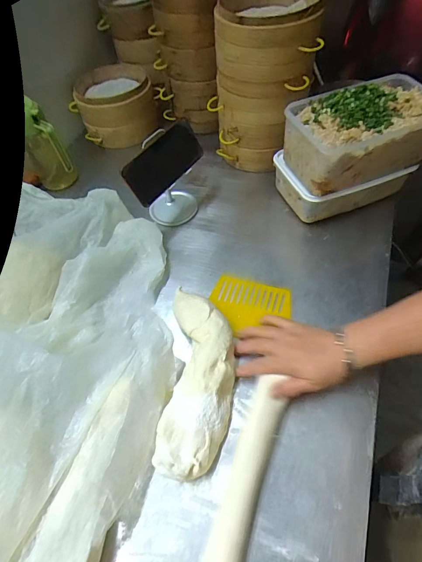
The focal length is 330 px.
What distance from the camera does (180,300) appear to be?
0.498 metres

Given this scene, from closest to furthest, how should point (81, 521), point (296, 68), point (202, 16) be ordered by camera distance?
point (81, 521) → point (296, 68) → point (202, 16)

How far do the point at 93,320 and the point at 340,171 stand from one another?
44.1 cm

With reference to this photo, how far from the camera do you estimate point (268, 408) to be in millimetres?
411

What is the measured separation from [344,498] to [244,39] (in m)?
0.654

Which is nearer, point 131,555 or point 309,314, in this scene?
point 131,555

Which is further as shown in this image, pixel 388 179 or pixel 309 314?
pixel 388 179

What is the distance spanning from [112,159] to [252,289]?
0.500 meters

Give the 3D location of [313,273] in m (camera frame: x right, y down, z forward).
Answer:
(0.177, -0.013, 0.566)

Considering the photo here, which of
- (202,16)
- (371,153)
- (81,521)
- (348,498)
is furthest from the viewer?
(202,16)

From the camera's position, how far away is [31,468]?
34.8 cm

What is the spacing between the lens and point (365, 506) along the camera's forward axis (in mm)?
373

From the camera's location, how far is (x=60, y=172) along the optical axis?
68.9 cm

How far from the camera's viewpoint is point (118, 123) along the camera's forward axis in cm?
74.2

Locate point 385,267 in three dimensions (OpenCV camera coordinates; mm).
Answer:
(296, -23, 554)

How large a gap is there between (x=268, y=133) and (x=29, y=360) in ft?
1.816

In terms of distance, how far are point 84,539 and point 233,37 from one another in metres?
0.692

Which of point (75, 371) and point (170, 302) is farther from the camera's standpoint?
point (170, 302)

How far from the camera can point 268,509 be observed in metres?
0.375

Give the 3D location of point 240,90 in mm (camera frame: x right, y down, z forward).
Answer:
(53, -335, 577)

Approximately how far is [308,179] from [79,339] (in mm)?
431

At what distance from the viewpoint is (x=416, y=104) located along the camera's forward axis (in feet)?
1.702

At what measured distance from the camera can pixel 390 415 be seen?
43.00 inches
